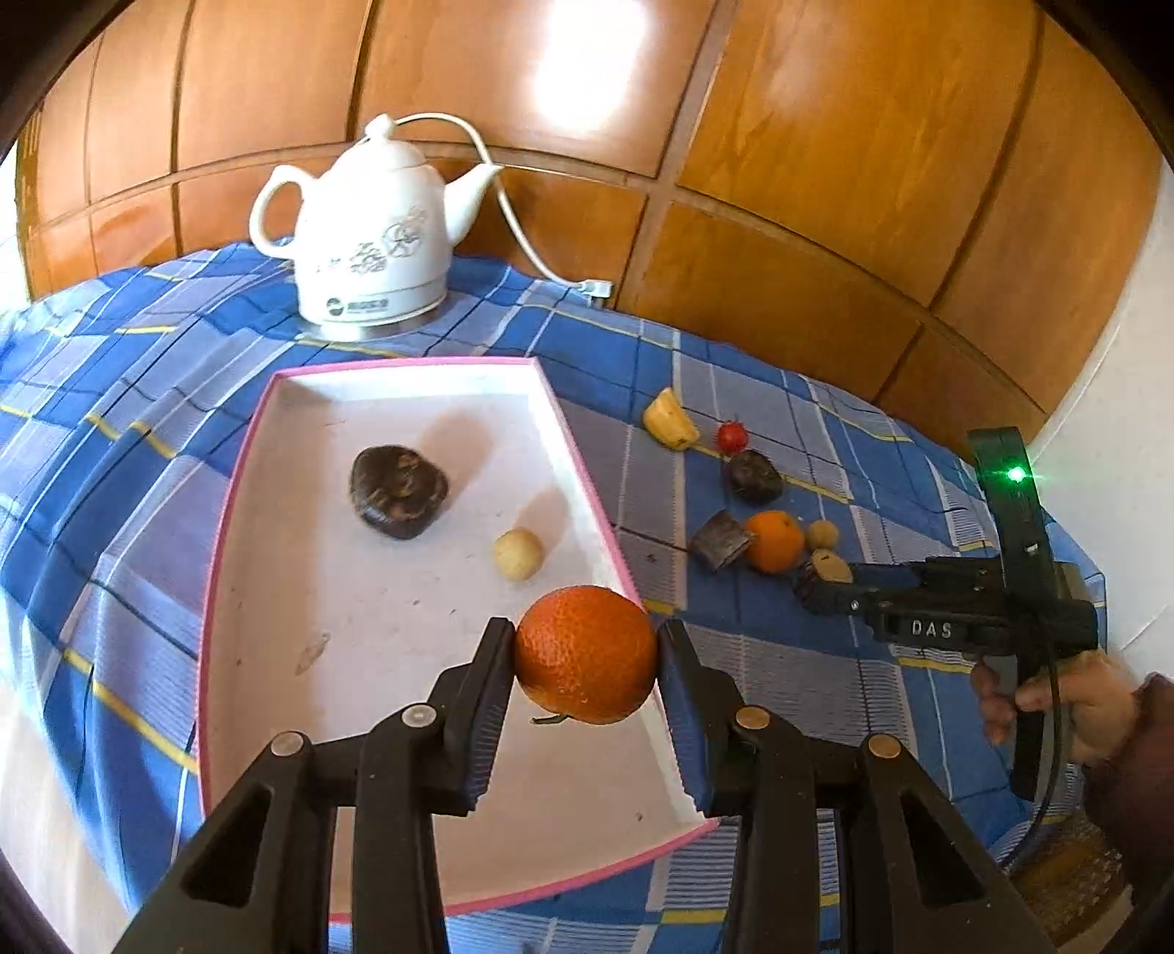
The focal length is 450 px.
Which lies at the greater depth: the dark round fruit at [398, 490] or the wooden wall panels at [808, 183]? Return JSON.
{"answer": "wooden wall panels"}

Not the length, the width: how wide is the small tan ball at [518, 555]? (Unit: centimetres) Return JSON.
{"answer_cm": 2.4}

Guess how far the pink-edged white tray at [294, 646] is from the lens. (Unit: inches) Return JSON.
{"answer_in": 6.5}

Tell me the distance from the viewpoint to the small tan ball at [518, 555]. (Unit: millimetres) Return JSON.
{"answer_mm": 205}

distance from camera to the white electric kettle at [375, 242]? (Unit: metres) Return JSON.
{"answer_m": 0.278}

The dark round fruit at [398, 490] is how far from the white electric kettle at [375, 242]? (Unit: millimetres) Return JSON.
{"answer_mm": 225}

